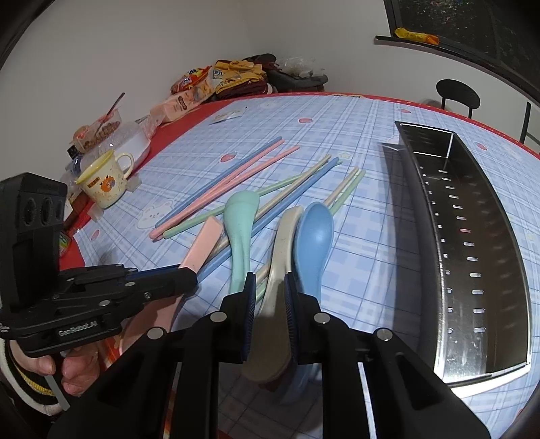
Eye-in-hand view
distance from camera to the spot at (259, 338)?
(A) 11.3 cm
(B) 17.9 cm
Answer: (A) 11.3 cm
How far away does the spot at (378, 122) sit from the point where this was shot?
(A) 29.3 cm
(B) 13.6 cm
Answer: (A) 29.3 cm
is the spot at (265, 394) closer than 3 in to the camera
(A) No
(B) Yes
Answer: (A) No
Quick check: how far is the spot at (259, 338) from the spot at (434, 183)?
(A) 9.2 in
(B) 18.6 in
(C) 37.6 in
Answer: (A) 9.2 in
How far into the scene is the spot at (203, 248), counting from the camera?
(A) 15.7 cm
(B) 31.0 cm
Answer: (A) 15.7 cm
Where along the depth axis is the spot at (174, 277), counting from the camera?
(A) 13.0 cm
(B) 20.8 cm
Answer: (A) 13.0 cm
